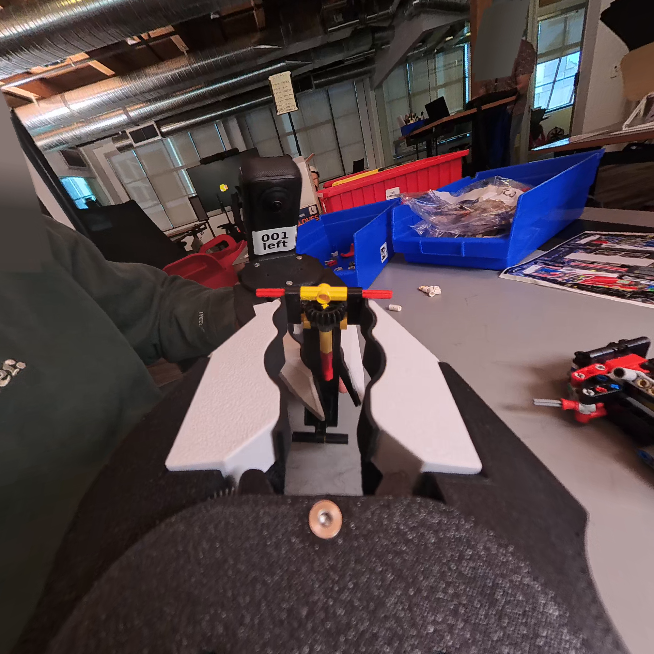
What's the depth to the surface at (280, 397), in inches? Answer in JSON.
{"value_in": 3.1}
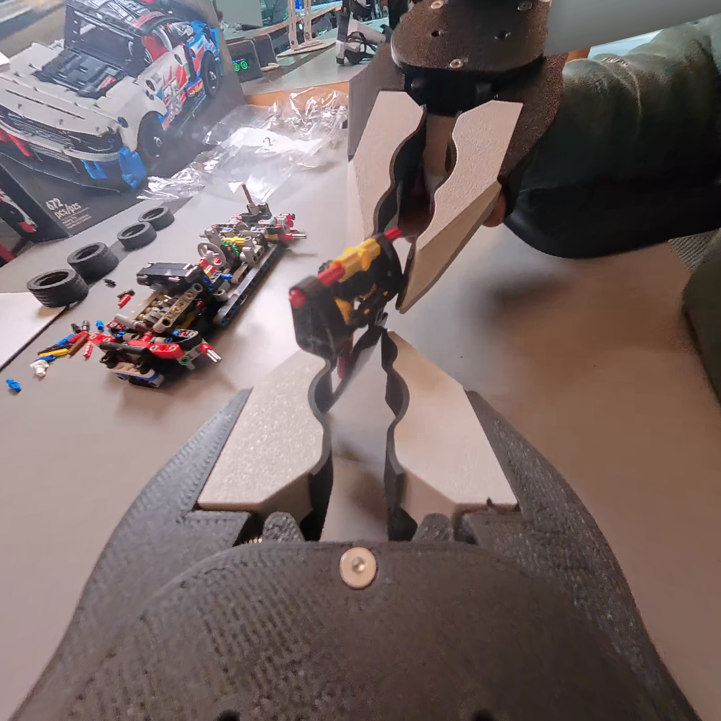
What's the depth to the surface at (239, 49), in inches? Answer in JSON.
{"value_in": 25.8}
